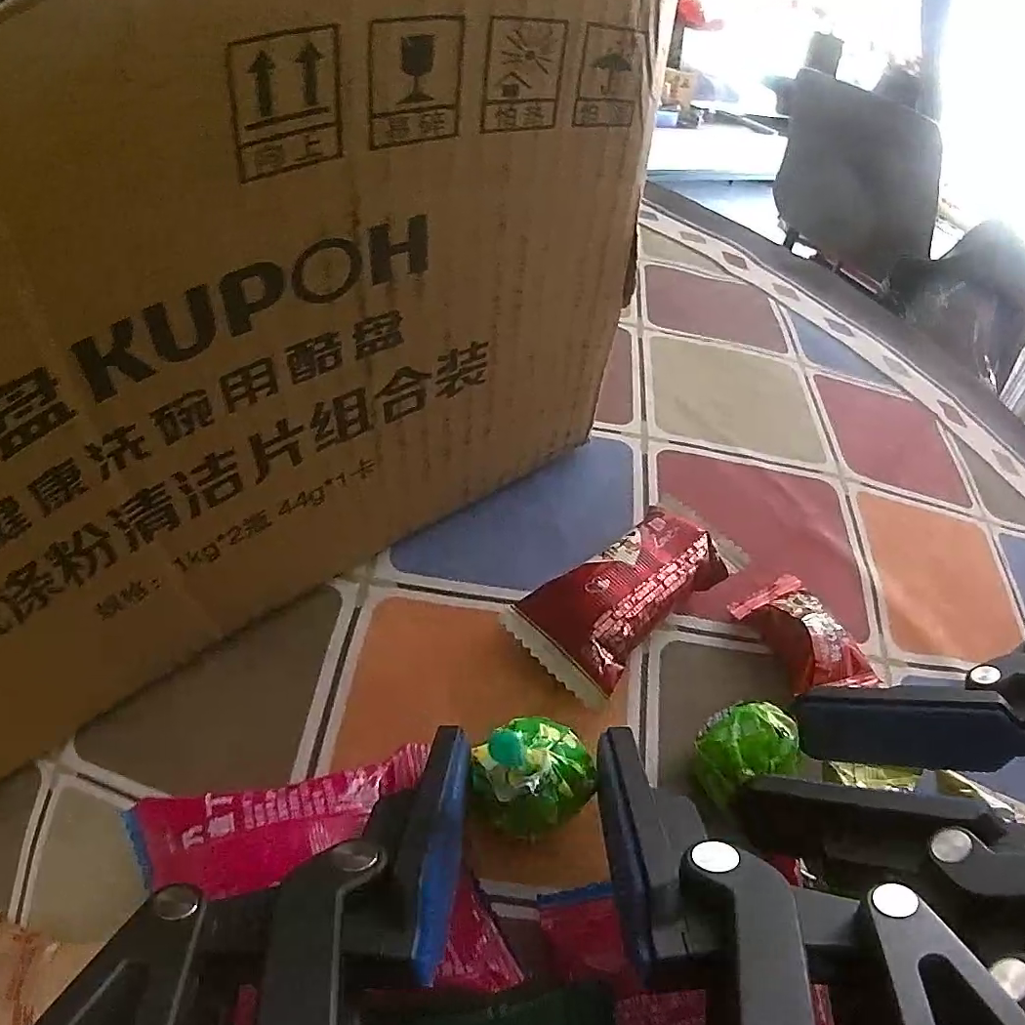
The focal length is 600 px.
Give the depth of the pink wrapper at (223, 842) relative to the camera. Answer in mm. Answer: About 94mm
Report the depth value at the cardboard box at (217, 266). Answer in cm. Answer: About 7.2cm
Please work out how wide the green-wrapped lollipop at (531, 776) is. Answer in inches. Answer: About 0.9in
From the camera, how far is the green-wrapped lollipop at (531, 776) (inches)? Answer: About 4.2in
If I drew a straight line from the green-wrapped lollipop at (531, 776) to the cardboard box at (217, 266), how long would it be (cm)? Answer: About 10.1cm
